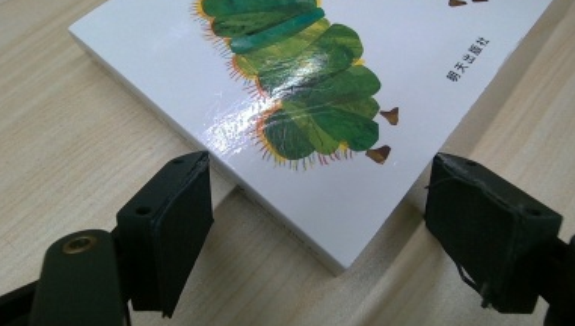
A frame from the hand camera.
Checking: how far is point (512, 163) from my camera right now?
Its depth is about 11 centimetres.

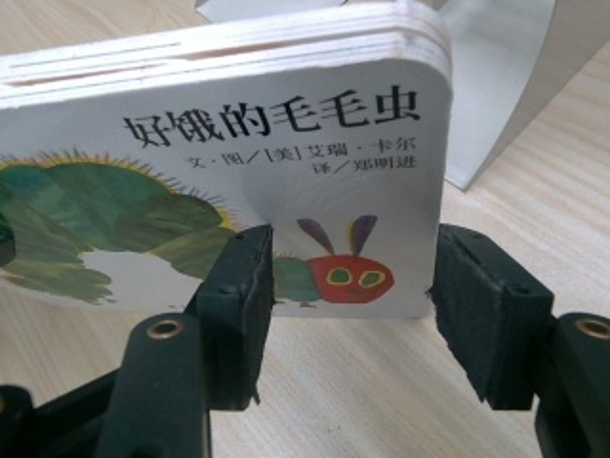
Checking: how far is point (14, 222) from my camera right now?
Its depth is about 13 centimetres.

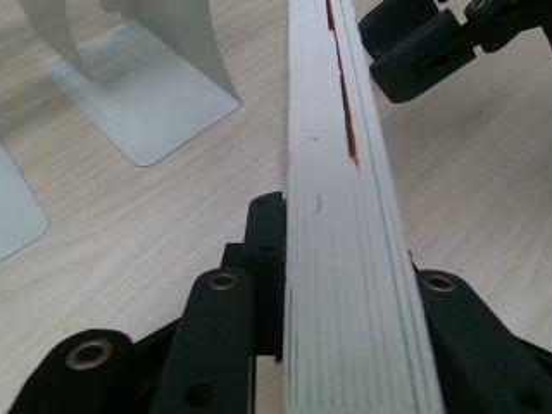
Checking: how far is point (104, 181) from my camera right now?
Its depth is about 23 centimetres.

